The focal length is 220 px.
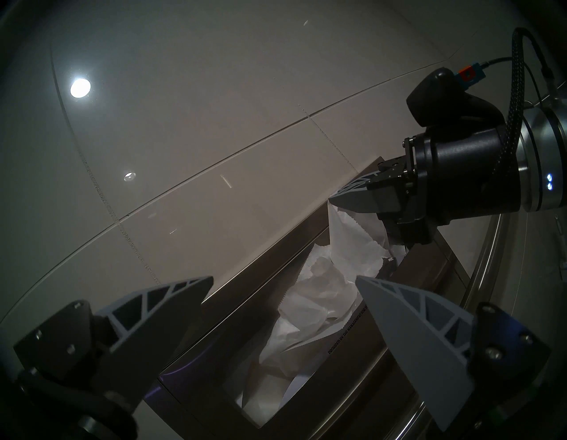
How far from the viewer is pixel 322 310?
0.21 m

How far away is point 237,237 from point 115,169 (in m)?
0.16

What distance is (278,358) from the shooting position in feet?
0.69

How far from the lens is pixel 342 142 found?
1.095 ft

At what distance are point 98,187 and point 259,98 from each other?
247 mm

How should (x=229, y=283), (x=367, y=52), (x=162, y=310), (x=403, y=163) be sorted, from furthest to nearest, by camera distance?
1. (x=367, y=52)
2. (x=229, y=283)
3. (x=403, y=163)
4. (x=162, y=310)

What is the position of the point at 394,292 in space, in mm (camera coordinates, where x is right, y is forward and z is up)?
(45, 82, -28)

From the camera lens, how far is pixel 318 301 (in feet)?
0.68

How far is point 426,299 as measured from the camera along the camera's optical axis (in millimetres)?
73

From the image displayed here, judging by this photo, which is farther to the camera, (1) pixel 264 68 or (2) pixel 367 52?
(2) pixel 367 52

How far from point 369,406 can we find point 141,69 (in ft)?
1.80

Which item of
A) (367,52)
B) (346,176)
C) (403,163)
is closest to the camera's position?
(403,163)

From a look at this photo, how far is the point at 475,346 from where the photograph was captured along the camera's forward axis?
4.5 centimetres

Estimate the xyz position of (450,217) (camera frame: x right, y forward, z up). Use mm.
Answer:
(124, 145, 3)

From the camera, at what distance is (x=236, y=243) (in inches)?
9.39

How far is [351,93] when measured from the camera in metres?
0.38

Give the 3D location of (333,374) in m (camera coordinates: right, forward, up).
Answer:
(0.057, 0.223, -0.173)

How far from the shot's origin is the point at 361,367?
235mm

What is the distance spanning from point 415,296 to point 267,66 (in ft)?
1.31

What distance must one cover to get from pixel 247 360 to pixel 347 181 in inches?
10.44

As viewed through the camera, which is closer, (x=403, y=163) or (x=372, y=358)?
(x=403, y=163)

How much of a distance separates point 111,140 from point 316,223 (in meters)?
0.27

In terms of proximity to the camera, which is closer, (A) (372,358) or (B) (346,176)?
(A) (372,358)
